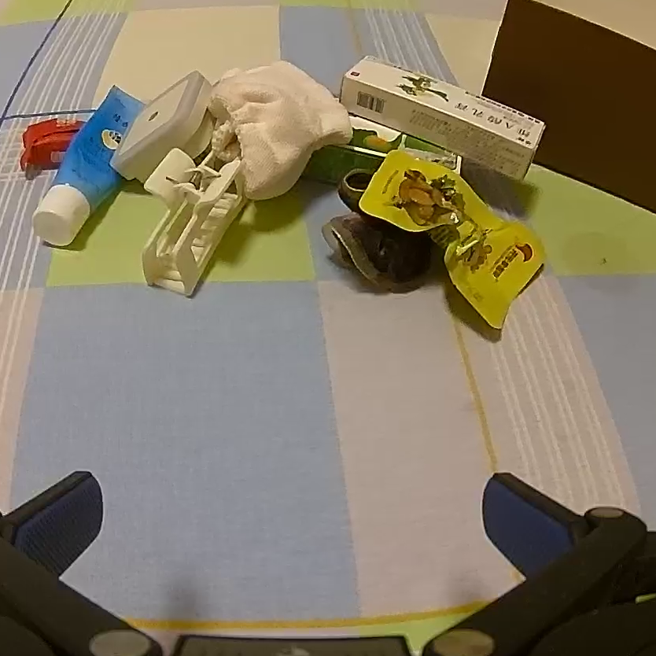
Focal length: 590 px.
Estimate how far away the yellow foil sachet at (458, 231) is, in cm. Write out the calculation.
Actual size ~ 10.7 cm
Edge pixels: (382, 163), (522, 288)
Size in the image = sqrt((522 - 382)**2 + (288 - 163)**2) = 188 px
Distance = focal length * actual size / size in the image = 590 * 10.7 / 188 = 33.6 cm
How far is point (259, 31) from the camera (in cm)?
47.3
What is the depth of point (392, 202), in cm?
28.4
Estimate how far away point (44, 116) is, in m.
0.39
